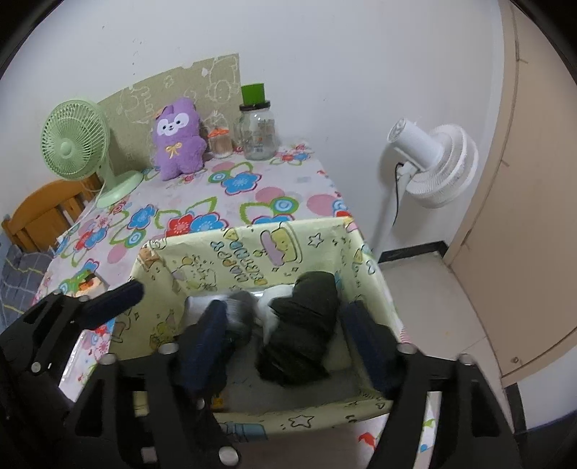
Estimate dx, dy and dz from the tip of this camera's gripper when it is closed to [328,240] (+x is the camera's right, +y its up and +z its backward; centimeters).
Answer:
(3.6, 4.3, -6.7)

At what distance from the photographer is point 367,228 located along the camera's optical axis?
927mm

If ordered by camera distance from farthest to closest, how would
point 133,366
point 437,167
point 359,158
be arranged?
1. point 359,158
2. point 437,167
3. point 133,366

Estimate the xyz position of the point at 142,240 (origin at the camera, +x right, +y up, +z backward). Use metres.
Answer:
(-0.257, 0.013, -0.338)

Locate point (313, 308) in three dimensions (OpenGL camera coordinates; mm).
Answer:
(20, -47, -164)

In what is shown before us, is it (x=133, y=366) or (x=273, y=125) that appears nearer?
(x=133, y=366)

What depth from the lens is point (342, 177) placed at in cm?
73.2

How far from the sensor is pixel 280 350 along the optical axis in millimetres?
149

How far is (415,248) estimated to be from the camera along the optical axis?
1.138 m

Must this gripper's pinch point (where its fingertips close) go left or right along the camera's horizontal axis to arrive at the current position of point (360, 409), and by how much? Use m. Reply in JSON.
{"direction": "right", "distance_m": 0.037}

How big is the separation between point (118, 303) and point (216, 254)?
99 millimetres

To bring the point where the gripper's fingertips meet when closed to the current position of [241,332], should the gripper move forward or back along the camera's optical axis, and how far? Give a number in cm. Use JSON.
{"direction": "forward", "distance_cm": 4.6}

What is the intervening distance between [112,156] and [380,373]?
2.732 ft

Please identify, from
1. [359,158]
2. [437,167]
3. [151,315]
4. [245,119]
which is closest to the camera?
[151,315]

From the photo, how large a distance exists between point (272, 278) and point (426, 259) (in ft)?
4.227

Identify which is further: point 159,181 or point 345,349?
point 159,181

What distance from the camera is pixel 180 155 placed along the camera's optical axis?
462 millimetres

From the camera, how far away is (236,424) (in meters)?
0.086

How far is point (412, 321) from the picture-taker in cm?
93.0

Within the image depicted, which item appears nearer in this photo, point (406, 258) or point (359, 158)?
point (359, 158)

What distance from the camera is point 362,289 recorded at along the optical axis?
152mm

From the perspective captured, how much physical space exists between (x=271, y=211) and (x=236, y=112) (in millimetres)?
381

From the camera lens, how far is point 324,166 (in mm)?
694

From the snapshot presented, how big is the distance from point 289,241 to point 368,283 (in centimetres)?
7.8

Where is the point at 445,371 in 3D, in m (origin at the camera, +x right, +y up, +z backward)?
(0.063, -0.049, -0.061)

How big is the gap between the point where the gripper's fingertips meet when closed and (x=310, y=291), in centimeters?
5.2

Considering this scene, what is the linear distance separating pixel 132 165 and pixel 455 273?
164.6cm
